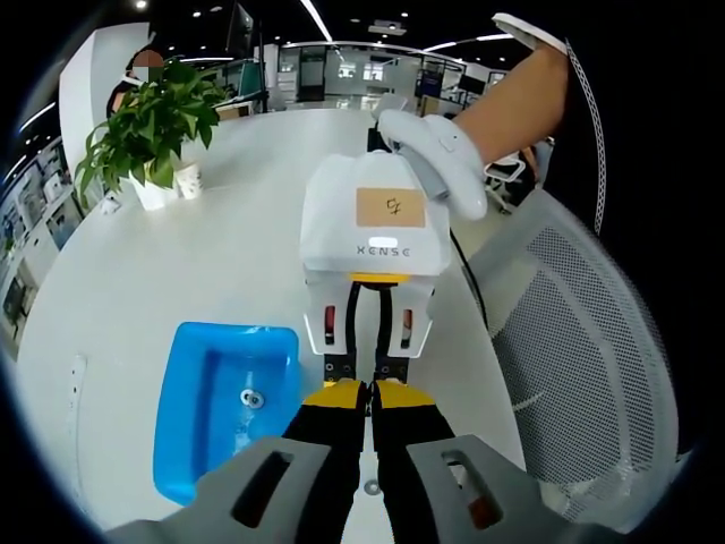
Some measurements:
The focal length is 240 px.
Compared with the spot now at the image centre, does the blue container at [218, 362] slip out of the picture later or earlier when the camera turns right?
Earlier.

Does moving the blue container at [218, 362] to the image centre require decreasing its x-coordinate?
No.

